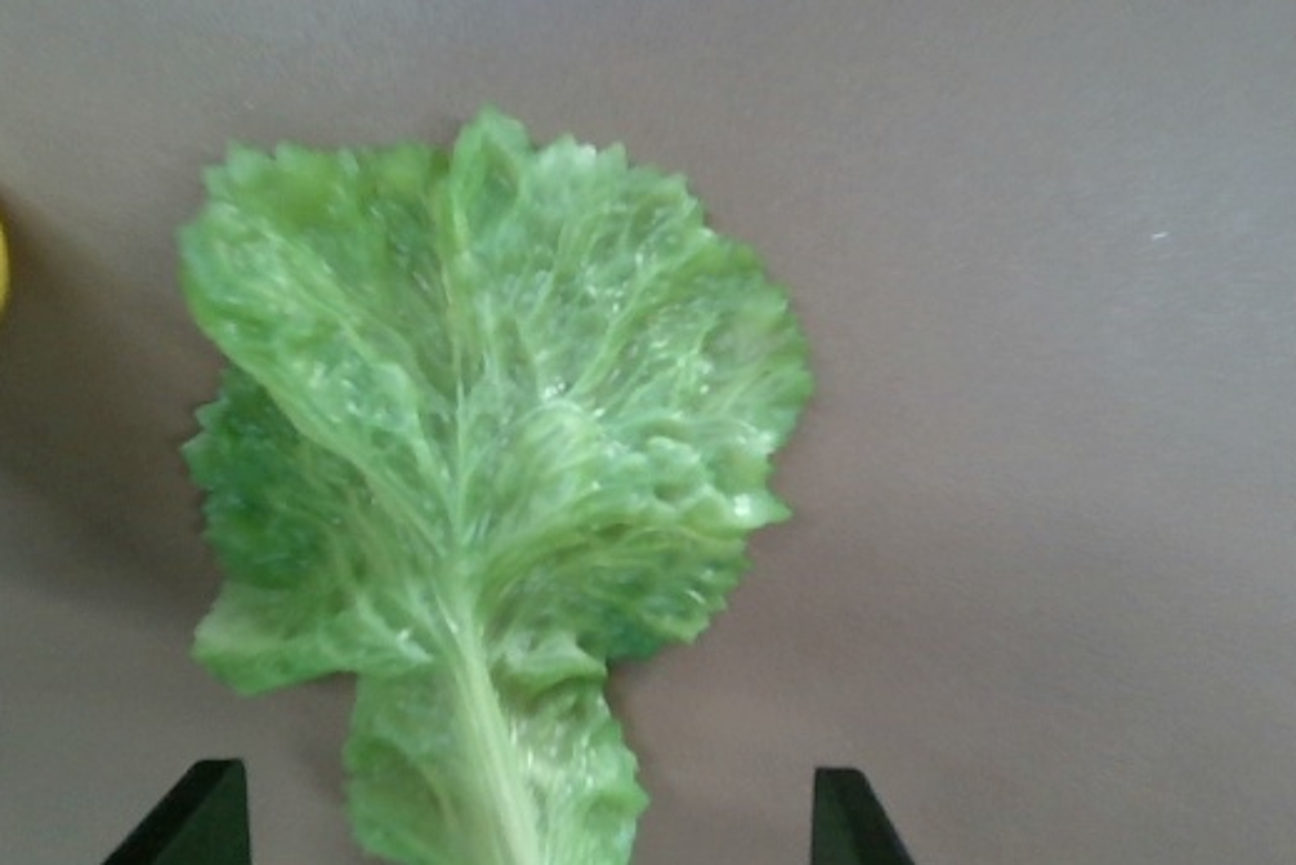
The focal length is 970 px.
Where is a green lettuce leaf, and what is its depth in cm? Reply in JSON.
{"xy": [504, 410], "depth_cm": 17.1}
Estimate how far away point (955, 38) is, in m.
0.176
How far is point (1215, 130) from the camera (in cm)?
17.9
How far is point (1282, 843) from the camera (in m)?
0.207
